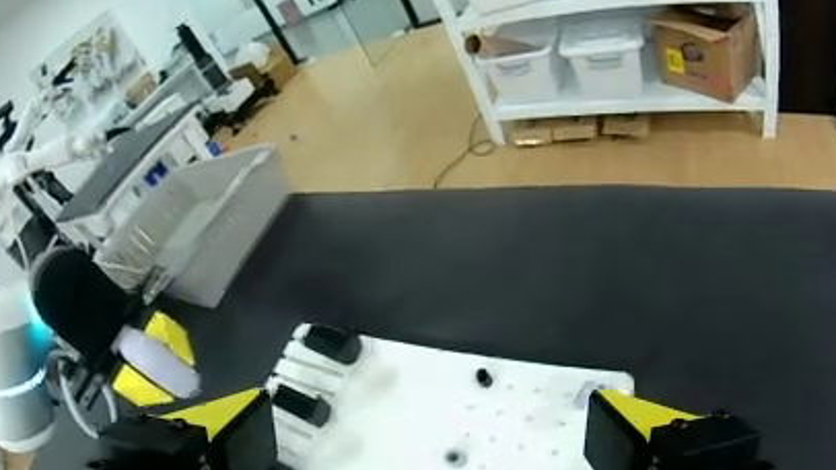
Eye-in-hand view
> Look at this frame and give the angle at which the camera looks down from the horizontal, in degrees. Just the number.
39
